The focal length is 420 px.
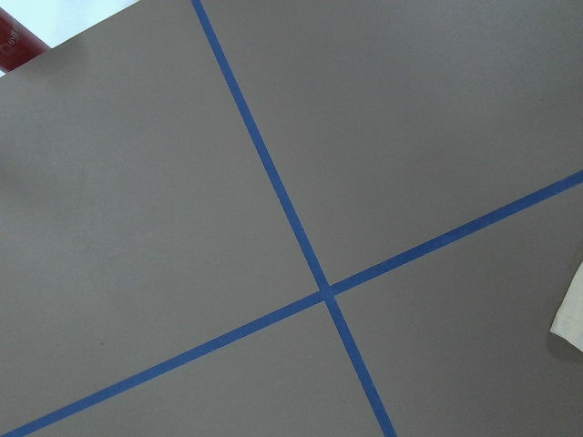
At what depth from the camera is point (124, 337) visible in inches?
16.69

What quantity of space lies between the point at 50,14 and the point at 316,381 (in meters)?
0.599

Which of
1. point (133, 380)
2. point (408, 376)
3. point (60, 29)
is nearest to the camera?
point (408, 376)

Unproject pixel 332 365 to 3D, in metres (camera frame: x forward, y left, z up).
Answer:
(0.385, -0.036, -0.131)

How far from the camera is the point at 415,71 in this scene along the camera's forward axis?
42.2 centimetres

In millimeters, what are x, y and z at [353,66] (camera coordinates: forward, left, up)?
(434, -63, 158)

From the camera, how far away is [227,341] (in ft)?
1.328

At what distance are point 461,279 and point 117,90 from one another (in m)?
0.415

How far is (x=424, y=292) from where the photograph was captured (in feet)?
1.255

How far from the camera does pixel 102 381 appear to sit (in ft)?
1.377

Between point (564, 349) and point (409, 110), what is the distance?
252mm

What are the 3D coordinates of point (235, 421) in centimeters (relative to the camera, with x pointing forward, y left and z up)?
(39.1, 5.2, -18.6)

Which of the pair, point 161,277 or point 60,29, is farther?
point 60,29

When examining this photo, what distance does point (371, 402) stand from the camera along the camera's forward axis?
373 mm

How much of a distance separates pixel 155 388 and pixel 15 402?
0.511 feet

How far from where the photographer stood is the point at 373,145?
1.364 feet

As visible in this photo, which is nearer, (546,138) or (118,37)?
(546,138)

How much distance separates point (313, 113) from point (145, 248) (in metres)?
0.222

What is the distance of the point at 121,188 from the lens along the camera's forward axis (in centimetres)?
45.5

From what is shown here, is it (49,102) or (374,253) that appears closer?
(374,253)

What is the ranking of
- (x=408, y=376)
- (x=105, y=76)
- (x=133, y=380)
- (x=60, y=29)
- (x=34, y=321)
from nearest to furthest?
(x=408, y=376) → (x=133, y=380) → (x=34, y=321) → (x=105, y=76) → (x=60, y=29)

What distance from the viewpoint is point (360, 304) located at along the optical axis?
39.0cm

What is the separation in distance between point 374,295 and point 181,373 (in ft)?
0.652
